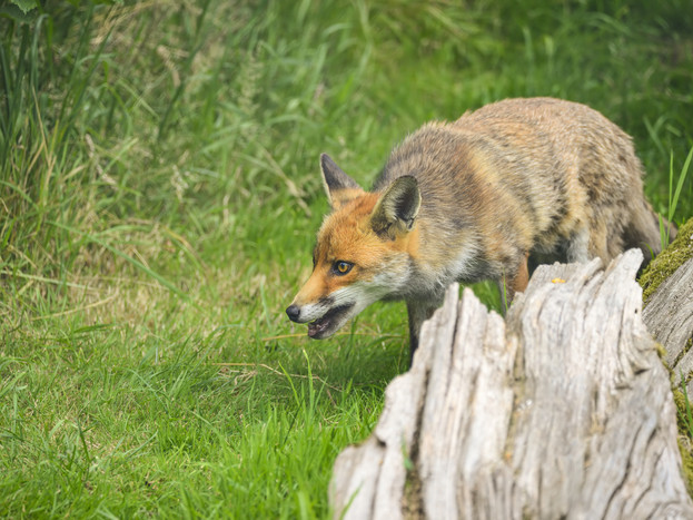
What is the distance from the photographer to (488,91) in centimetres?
1613

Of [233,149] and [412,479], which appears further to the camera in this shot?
[233,149]

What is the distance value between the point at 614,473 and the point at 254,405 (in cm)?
343

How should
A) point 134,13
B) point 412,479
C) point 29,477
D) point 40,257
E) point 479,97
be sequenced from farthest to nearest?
point 479,97, point 134,13, point 40,257, point 29,477, point 412,479

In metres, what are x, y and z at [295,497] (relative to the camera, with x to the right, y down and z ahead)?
(-0.22, 1.00, 6.11)

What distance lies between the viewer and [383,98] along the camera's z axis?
1690 cm

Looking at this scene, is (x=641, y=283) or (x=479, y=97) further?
(x=479, y=97)

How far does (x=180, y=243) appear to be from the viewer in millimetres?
12070

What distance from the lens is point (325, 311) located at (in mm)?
8602

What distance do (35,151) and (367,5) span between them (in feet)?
26.7

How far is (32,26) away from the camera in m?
10.9

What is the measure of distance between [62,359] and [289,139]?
5.60 metres

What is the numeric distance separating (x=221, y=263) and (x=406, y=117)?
201 inches

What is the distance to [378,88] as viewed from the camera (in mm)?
17264

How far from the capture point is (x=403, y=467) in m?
5.55

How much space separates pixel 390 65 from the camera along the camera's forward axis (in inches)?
708

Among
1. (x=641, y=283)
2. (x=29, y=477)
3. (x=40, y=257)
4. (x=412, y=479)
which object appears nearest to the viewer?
(x=412, y=479)

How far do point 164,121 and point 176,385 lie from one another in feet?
13.9

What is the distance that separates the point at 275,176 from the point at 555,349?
310 inches

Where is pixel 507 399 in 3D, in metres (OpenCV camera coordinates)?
(0.68, 0.59, 6.11)

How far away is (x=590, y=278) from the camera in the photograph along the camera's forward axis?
294 inches

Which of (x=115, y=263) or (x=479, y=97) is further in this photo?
(x=479, y=97)

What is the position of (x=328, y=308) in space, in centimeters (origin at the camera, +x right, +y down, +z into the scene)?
(-11, 29, 865)
